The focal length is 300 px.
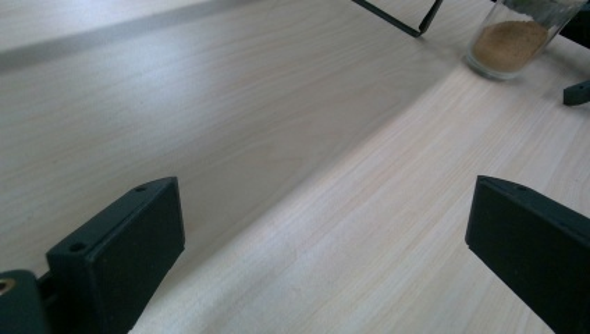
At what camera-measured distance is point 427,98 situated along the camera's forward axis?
26.0cm

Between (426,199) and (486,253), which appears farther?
(426,199)

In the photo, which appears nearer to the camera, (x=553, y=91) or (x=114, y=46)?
(x=114, y=46)

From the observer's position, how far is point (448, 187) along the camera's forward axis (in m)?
0.204

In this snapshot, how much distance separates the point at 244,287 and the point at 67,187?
109 millimetres

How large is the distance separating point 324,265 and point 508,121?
0.217 meters

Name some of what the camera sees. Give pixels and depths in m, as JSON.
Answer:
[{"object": "small jar", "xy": [511, 42], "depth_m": 0.257}]

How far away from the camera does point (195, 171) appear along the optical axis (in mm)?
178

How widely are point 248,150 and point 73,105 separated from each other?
0.116m

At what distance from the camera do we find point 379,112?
0.239m

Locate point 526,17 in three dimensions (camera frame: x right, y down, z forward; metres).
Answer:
(0.187, -0.121, 0.242)

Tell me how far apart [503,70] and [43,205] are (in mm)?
358

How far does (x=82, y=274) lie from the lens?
0.056m

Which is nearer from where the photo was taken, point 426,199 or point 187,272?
point 187,272

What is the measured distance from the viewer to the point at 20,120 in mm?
178

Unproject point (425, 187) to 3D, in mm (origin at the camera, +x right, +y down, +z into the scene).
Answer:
(86, 13, 201)

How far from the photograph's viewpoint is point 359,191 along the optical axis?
19.0 centimetres

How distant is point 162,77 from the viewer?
8.69 inches
